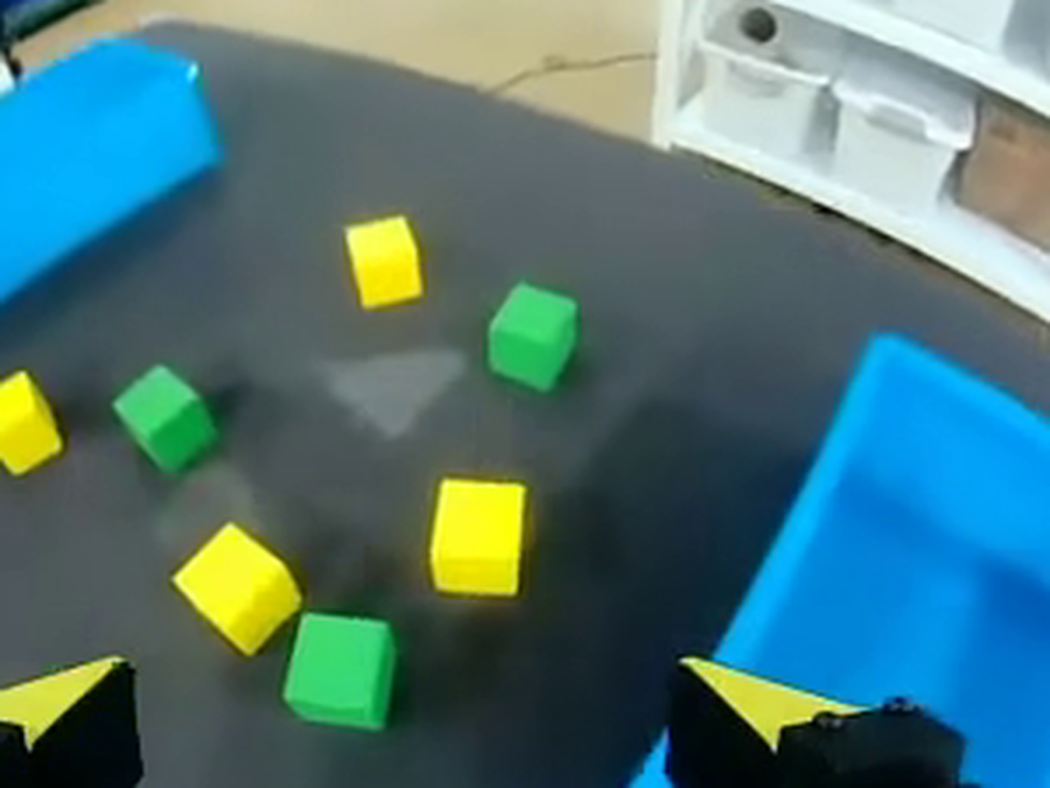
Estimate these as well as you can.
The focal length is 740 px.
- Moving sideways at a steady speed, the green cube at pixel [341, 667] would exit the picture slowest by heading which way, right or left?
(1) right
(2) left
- 1
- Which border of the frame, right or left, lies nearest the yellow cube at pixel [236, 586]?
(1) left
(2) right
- 1
